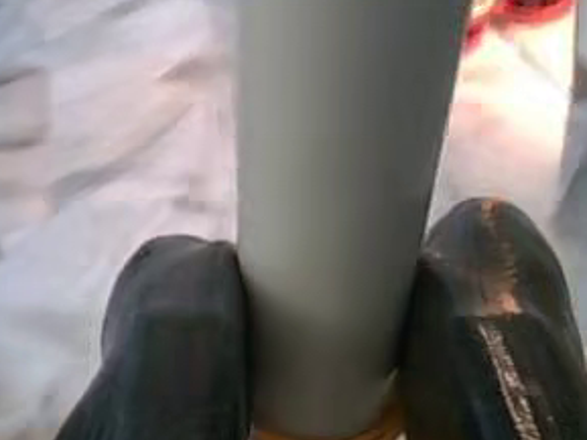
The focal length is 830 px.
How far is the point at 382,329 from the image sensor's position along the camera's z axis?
0.297 ft

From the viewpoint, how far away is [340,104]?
72 millimetres

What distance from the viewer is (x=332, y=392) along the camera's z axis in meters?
0.093

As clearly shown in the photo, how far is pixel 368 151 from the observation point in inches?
2.96

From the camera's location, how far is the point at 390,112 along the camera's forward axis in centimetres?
7.3

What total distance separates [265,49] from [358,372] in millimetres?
40

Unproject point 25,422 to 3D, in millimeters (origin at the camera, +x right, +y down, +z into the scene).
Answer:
(-352, 266, 1065)

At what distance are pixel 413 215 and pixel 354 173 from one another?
10 millimetres

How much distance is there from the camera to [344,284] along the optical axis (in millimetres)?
84

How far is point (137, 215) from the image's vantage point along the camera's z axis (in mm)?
1371

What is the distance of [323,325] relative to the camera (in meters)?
0.086

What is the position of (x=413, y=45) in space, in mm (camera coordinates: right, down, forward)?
(10, -15, 70)

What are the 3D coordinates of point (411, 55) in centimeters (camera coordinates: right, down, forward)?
(1.0, -1.4, 7.0)

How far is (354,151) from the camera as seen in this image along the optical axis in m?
0.075
